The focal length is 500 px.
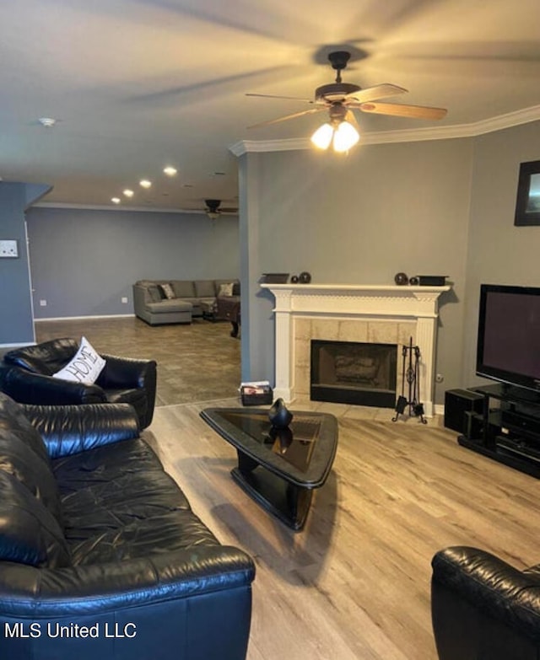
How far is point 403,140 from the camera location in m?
4.38

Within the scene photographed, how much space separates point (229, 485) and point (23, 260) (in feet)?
19.6

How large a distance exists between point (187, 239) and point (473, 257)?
858 centimetres

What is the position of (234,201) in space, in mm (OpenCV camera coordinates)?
(-693, -2553, 9820)

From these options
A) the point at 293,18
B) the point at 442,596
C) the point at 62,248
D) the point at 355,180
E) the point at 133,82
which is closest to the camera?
the point at 442,596

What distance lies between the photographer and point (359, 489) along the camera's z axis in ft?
10.2

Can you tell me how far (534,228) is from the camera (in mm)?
3777

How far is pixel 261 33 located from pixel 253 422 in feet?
7.07

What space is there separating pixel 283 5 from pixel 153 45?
76 cm

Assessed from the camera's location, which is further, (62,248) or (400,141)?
(62,248)

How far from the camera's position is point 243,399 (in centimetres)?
486

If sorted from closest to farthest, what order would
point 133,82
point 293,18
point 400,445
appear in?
point 293,18
point 133,82
point 400,445

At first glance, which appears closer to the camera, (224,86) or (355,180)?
(224,86)

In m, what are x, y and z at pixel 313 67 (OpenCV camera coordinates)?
(0.25, -1.52, 2.86)

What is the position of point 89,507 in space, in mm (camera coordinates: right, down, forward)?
(-738, 729, 2033)

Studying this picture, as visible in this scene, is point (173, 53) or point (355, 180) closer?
point (173, 53)

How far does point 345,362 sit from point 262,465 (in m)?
2.54

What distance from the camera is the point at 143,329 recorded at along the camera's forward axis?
381 inches

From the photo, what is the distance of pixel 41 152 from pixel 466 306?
456 cm

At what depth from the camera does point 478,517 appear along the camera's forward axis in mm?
2740

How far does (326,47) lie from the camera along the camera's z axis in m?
2.60

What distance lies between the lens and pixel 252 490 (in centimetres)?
301

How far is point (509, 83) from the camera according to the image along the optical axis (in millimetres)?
3121
